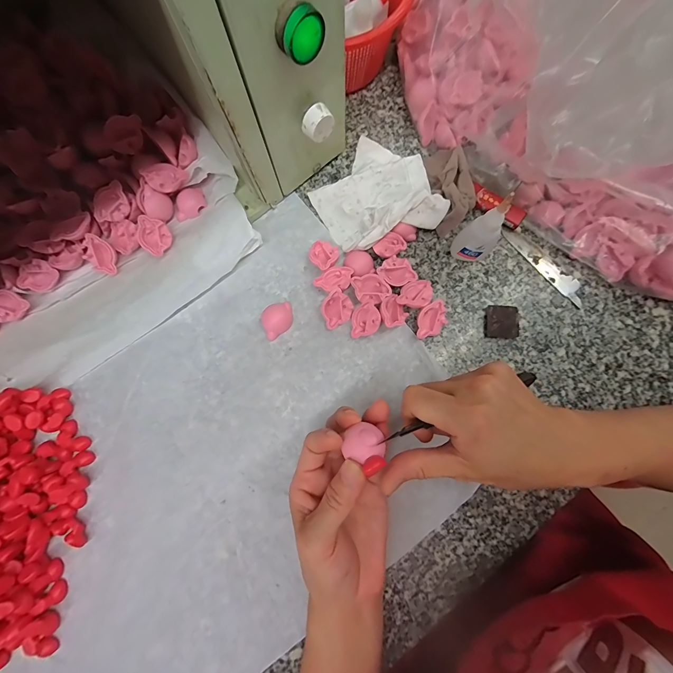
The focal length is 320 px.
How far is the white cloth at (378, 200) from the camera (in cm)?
31.5
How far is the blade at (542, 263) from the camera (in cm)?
31.2
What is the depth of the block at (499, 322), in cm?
30.1
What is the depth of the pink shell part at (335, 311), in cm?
30.1
